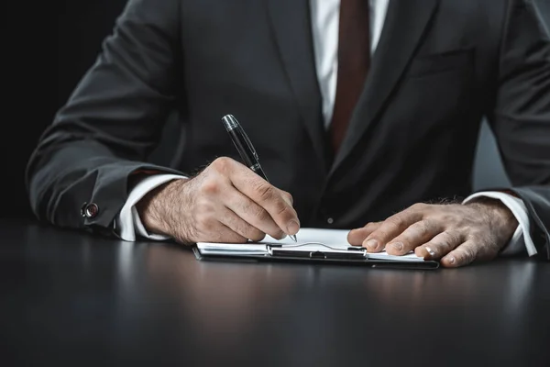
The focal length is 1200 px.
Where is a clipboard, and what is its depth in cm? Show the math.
Location: (308, 254)
Opposite edges: (192, 249), (438, 263)
Apparent size = sqrt((438 - 192)**2 + (263 - 249)**2) = 246 px
True size ~ 21.2 cm
Distance from the camera = focal length * true size / apparent size = 1200 * 21.2 / 246 = 103.4 cm
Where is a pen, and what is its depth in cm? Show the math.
Location: (245, 149)
Opposite edges: (225, 115), (297, 241)
Apparent size = sqrt((297 - 225)**2 + (241 - 115)**2) = 145 px
True size ~ 13.8 cm
Distance from the camera = focal length * true size / apparent size = 1200 * 13.8 / 145 = 114.2 cm
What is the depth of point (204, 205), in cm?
110.1
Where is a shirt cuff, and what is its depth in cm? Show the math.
Location: (131, 213)
Opposite edges: (124, 239), (158, 174)
Apparent size = sqrt((158 - 124)**2 + (239 - 174)**2) = 73 px
True size ~ 7.3 cm
Distance from the camera = focal length * true size / apparent size = 1200 * 7.3 / 73 = 120.0 cm
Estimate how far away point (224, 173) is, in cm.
109.7
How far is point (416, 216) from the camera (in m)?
1.135
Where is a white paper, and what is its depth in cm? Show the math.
Location: (303, 239)
Opposite edges: (197, 243), (423, 260)
Apparent size = sqrt((423 - 197)**2 + (260 - 243)**2) = 227 px
True size ~ 21.0 cm
Distance from the camera = focal length * true size / apparent size = 1200 * 21.0 / 227 = 111.0 cm
